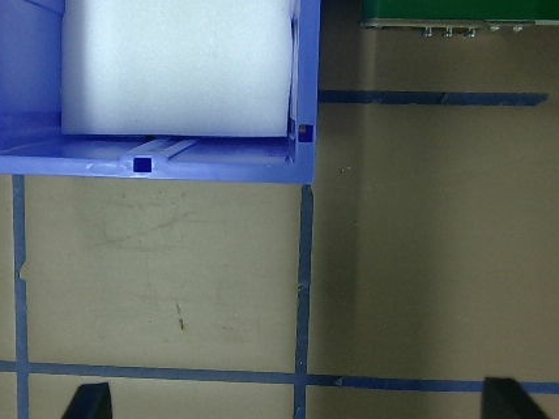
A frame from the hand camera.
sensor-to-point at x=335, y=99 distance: 476 millimeters
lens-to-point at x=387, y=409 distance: 525 millimeters
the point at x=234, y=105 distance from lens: 443 millimeters
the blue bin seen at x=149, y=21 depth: 432 millimeters
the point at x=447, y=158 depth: 485 millimeters
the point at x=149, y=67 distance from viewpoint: 438 millimeters
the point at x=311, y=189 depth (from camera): 490 millimeters
